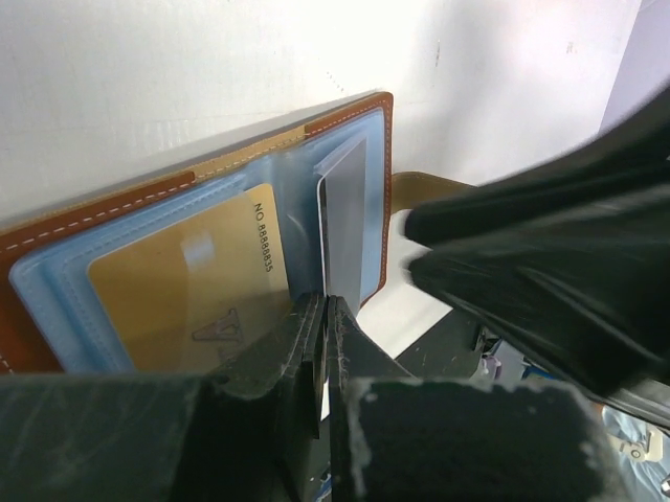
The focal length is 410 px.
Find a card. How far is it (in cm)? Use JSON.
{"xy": [196, 290], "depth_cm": 12.7}
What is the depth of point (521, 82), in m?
0.295
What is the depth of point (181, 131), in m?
0.112
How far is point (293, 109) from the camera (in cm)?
13.9
